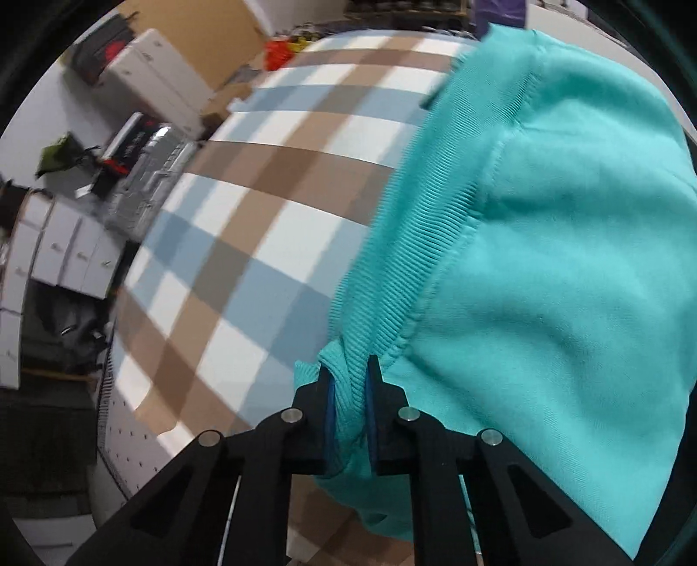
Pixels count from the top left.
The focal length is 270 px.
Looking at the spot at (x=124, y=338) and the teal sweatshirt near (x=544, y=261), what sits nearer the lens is the teal sweatshirt near (x=544, y=261).
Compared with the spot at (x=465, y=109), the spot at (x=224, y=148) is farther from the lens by nineteen centimetres.
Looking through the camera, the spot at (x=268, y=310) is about twenty-two centimetres away.
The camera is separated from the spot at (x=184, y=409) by twenty-two centimetres.
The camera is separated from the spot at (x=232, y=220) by twenty-six centimetres.
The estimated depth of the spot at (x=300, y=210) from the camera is twenty-four centimetres.
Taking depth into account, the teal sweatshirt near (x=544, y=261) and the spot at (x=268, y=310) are twenty-one centimetres apart.
